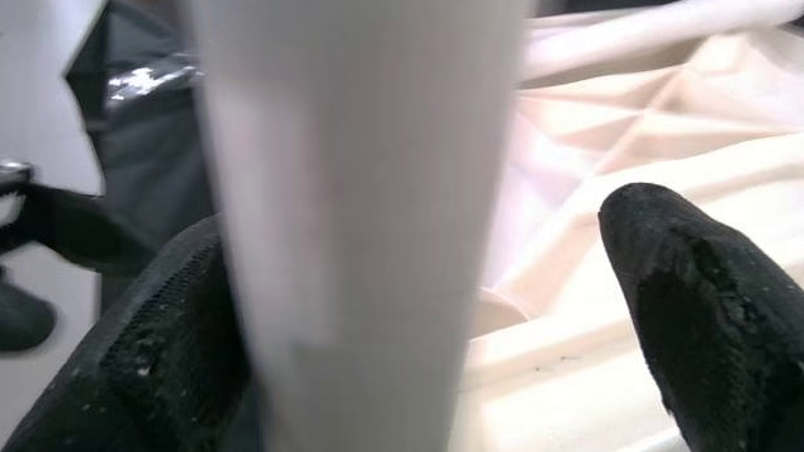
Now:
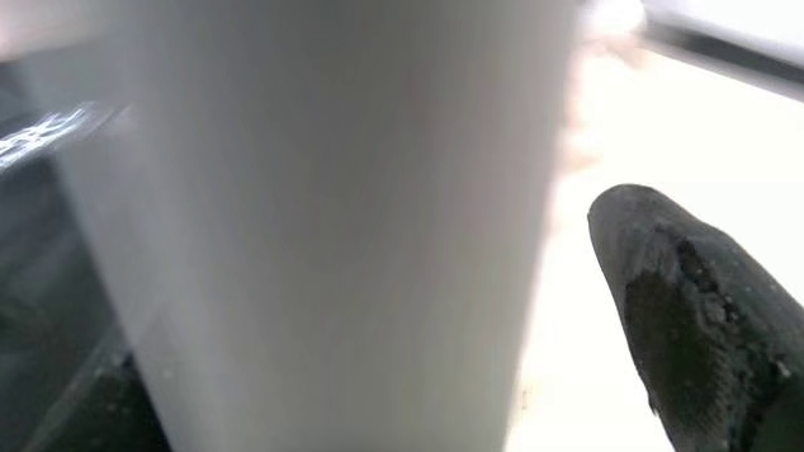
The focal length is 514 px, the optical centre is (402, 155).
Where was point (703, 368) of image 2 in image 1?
on the gripper
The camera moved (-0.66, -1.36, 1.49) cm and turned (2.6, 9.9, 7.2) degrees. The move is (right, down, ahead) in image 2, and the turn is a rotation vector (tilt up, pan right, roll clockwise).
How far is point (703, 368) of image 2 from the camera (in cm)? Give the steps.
In image 1: it moves with the camera, so can't triangulate
Estimated depth ≈ 6.3 cm
